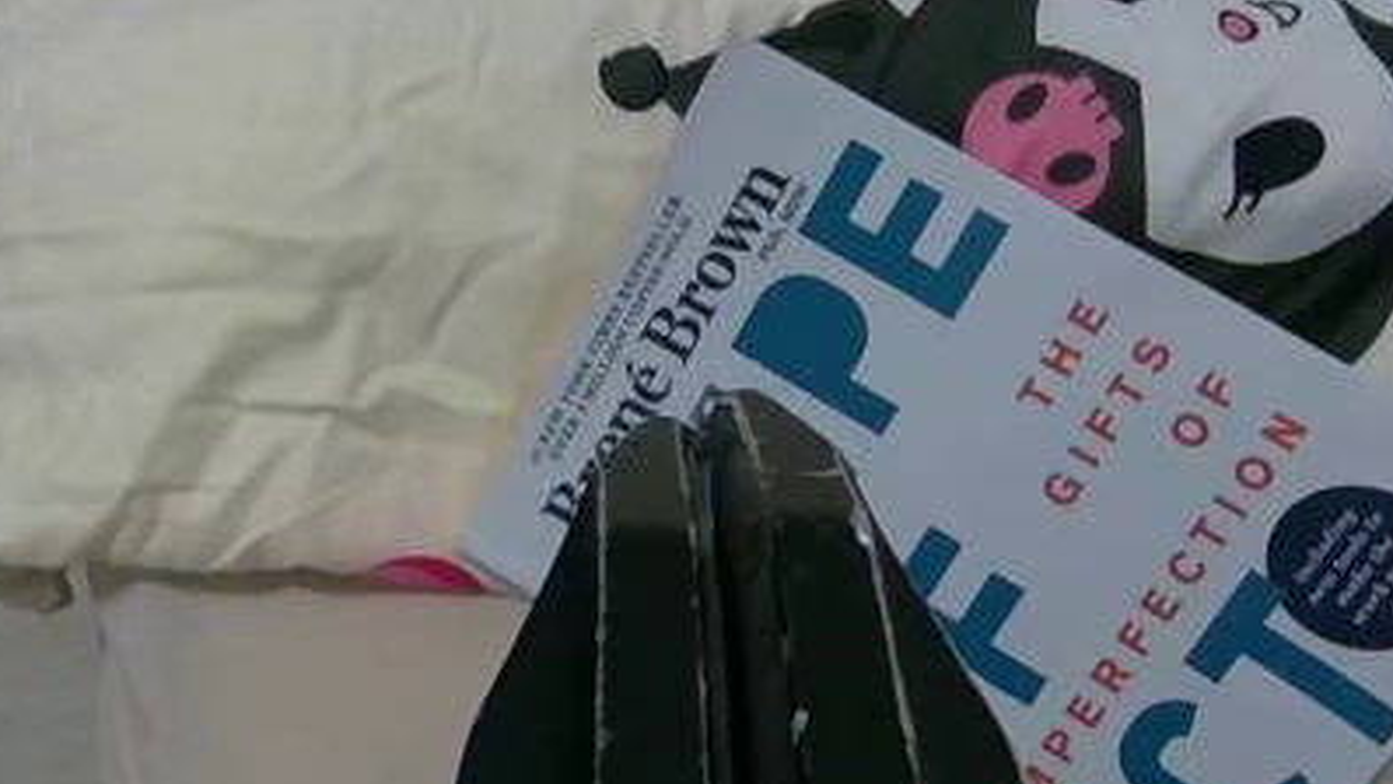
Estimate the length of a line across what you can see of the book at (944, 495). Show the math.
Real size ≈ 19.0 cm
Opposite edges: (606, 294), (1390, 761)
Size in pixels = sqrt((1390 - 606)^2 + (761 - 294)^2) = 913 px
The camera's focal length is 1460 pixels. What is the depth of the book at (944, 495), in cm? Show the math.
Depth = focal length * real size / size in pixels = 1460 * 19.0 / 913 = 30.4 cm
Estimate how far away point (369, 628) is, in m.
0.365
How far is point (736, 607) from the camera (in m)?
0.083
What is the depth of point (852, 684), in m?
0.073
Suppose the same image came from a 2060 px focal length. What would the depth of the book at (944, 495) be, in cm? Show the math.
Depth = focal length * real size / size in pixels = 2060 * 19.0 / 913 = 42.9 cm
